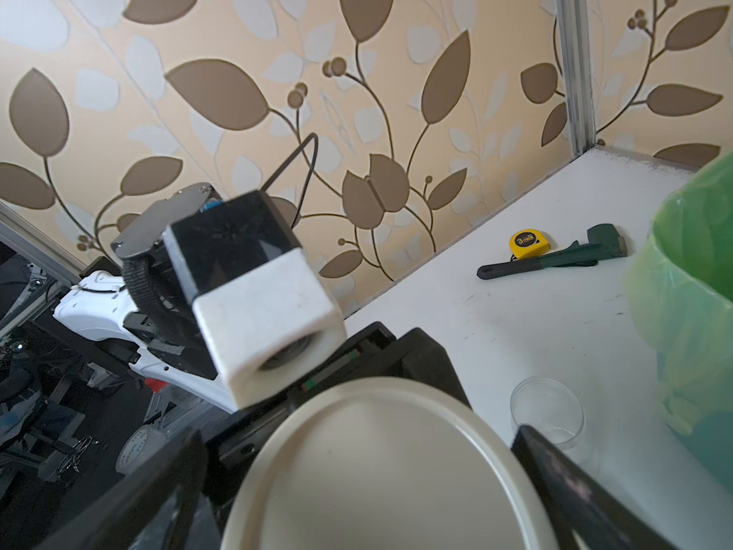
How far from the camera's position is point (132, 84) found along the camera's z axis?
47.3 cm

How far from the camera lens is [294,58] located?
0.52 meters

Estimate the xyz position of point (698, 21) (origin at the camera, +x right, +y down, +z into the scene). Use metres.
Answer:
(0.469, -0.335, 0.449)

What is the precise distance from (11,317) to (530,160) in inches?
48.74

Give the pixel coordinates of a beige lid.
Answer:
[383, 494]

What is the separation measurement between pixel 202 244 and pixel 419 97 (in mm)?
627

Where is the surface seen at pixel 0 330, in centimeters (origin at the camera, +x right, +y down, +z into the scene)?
(-82.4, 11.5, 65.6)

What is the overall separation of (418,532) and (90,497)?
3.05 metres

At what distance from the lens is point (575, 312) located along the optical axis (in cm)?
47.8

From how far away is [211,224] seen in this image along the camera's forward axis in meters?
0.09

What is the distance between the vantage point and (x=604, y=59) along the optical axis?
0.59 meters

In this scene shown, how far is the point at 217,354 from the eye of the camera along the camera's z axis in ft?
0.22

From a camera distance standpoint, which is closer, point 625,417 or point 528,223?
point 625,417

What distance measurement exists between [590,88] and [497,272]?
42.1cm

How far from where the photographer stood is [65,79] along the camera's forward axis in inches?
17.73

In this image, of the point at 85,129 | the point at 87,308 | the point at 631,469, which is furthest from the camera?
the point at 85,129

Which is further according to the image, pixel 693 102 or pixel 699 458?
pixel 693 102

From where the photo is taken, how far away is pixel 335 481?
0.268 ft
